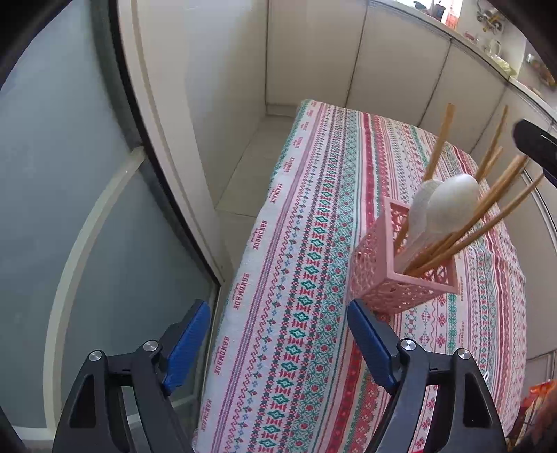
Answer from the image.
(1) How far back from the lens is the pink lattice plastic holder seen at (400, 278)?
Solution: That's 134 mm.
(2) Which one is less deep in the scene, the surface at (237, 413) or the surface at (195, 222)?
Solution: Should be the surface at (237, 413).
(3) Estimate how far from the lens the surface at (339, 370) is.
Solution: I'd say 189 mm.
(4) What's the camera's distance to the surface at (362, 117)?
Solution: The depth is 451 mm.
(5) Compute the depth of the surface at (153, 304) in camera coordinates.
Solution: 237 mm.
